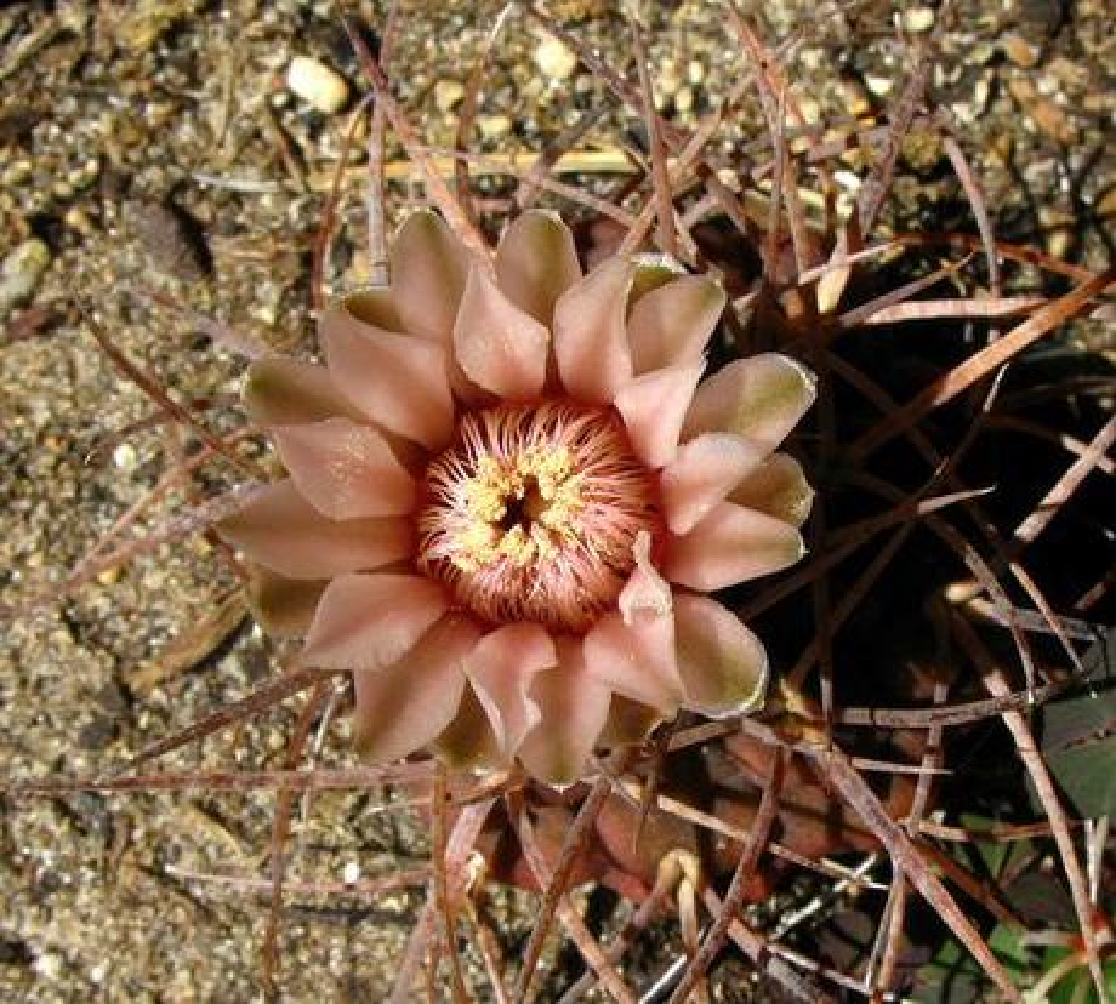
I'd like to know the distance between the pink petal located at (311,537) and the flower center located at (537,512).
It's about 0.7 in.
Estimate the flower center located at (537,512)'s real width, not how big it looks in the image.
Maybe 0.7 in.
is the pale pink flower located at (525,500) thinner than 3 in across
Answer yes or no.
Yes.
